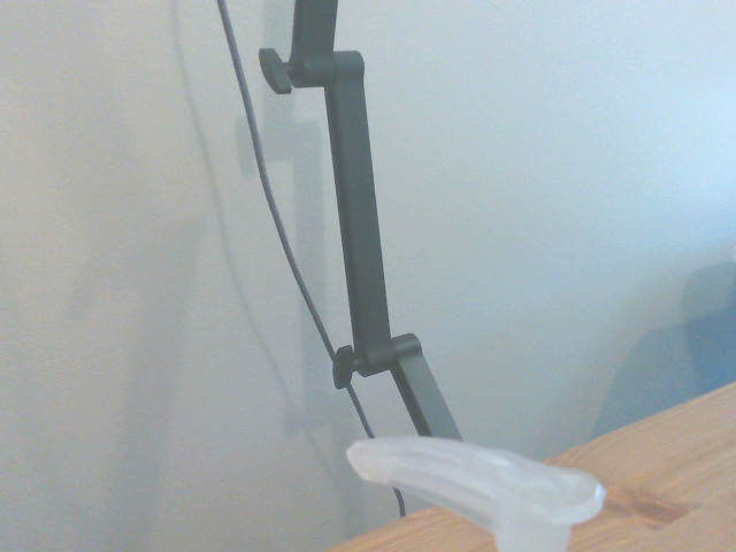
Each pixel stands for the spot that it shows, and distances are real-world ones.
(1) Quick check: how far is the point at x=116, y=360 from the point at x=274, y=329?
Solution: 0.146 m
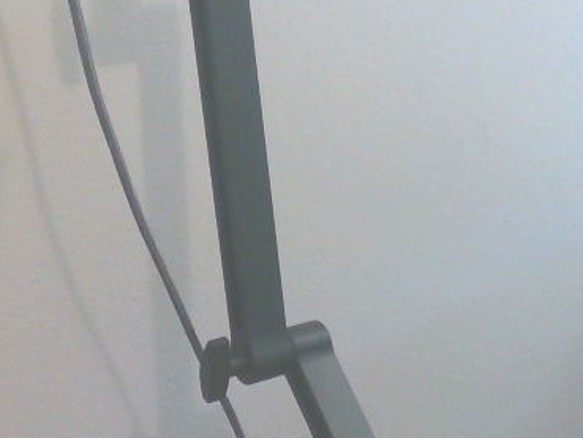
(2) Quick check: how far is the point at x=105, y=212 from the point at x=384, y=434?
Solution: 0.333 m
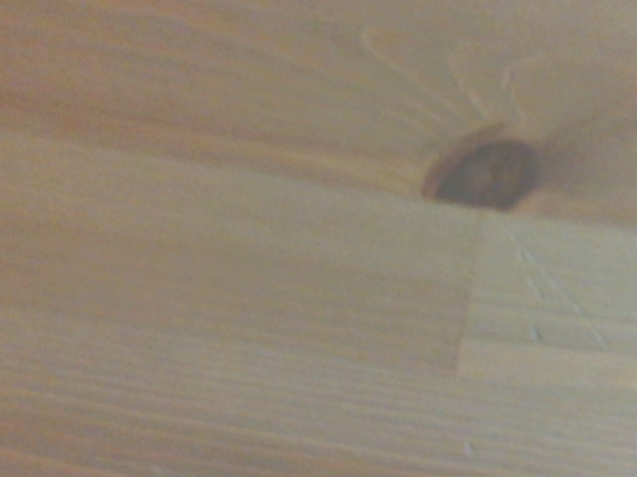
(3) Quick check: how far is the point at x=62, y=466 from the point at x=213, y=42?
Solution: 0.118 m
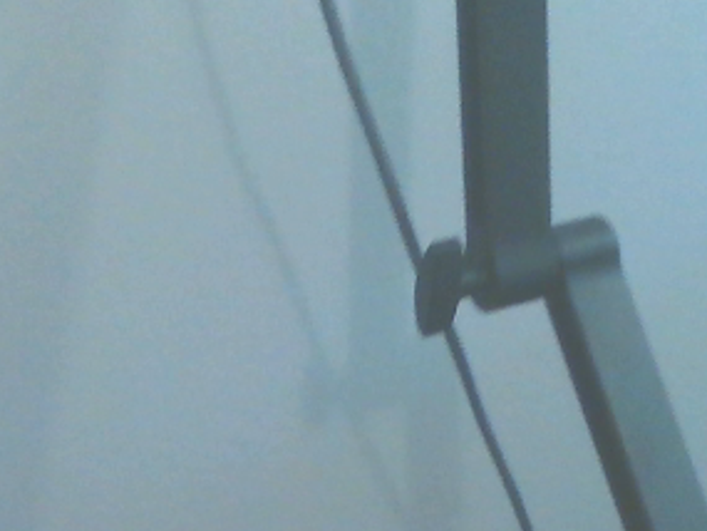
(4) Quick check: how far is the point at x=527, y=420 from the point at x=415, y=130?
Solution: 0.177 m
